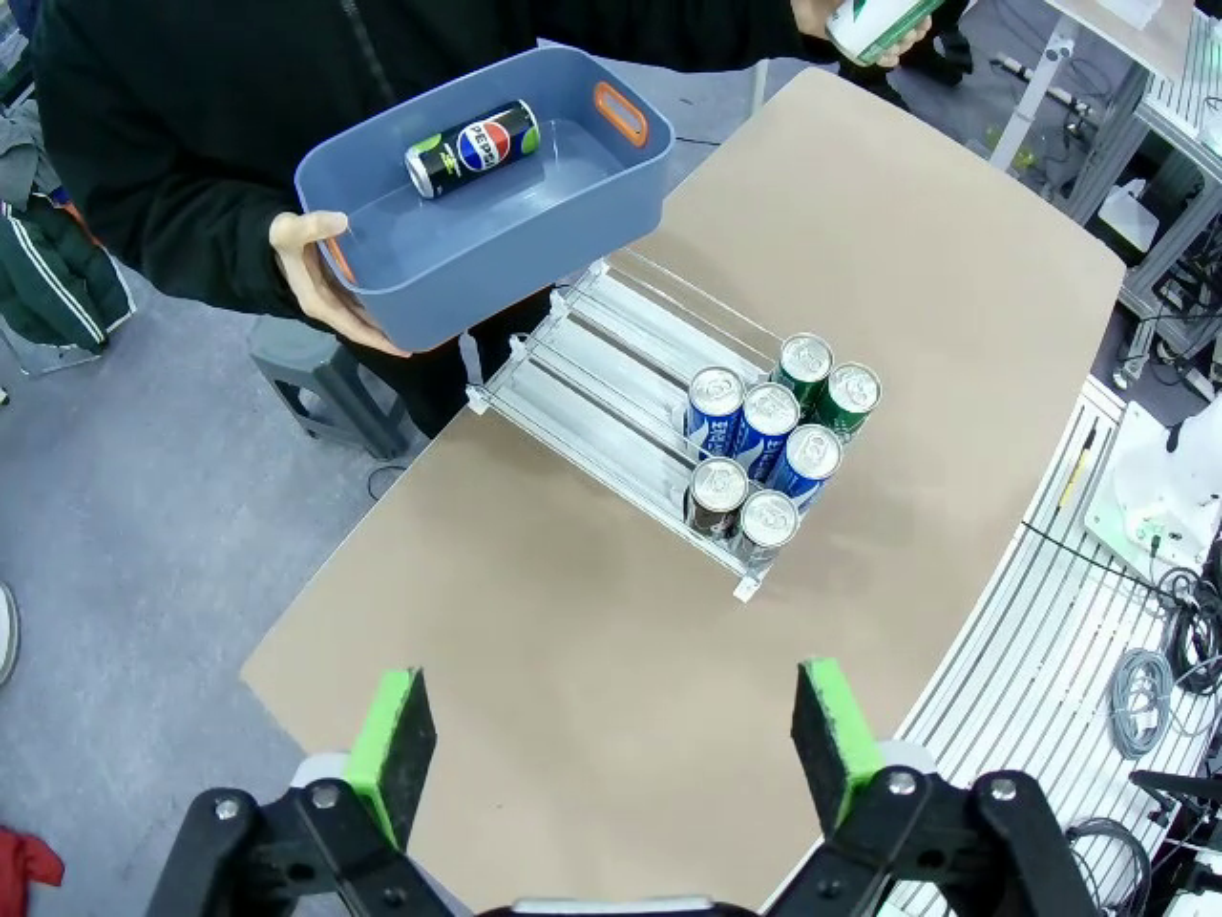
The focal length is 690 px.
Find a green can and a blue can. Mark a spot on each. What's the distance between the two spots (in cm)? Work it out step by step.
Green can: pixel (850, 396), depth ≈ 60.5 cm
Blue can: pixel (770, 405), depth ≈ 60.5 cm
Offset in the image plane ≈ 7.8 cm
Depth offset = 60.5 - 60.5 = 0.0 cm
Distance = √(offset in the image plane² + depth offset²) = √(7.8² + 0.0²) = 7.8 cm
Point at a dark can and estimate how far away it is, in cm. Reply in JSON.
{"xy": [447, 161], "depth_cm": 53.6}
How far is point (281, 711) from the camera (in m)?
0.669
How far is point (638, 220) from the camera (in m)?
0.543
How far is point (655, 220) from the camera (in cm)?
55.9
